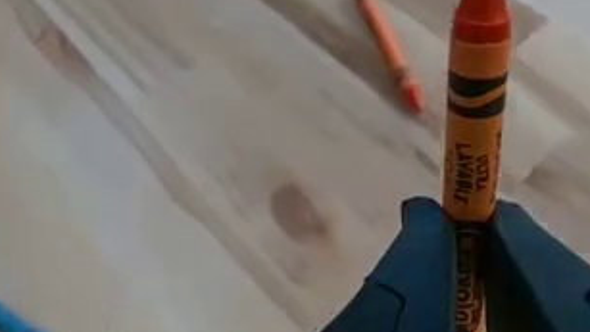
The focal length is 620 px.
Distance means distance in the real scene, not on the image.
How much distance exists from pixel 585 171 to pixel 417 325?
207 mm

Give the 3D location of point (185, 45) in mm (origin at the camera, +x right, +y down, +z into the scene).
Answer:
(-55, -63, 338)

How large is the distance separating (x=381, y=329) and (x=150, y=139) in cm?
25.9

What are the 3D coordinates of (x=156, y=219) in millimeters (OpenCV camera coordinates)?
(-57, 22, 285)

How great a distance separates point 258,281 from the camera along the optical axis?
0.256 m

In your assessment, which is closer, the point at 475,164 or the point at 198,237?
the point at 475,164

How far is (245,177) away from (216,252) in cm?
3.5

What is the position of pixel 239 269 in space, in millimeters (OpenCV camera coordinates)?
(-21, 41, 262)

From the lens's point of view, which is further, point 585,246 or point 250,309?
point 250,309

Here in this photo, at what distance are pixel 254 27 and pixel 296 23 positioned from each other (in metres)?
0.023

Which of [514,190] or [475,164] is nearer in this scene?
[475,164]

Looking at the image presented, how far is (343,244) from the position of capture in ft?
0.835

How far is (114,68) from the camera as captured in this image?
34.2cm

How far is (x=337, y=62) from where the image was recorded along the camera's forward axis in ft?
1.002

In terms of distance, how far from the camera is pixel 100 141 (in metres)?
0.317

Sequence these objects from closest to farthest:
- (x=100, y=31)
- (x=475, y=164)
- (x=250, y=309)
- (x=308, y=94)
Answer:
(x=475, y=164) < (x=250, y=309) < (x=308, y=94) < (x=100, y=31)

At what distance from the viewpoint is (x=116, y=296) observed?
27.1 cm

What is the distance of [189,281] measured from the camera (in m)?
0.265

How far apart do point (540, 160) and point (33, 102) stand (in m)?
0.251

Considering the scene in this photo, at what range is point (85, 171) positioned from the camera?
0.309m

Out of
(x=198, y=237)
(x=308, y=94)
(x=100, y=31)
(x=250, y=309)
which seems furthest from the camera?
(x=100, y=31)

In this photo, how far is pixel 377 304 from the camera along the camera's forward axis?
69mm

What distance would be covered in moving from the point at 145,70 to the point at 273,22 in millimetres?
69
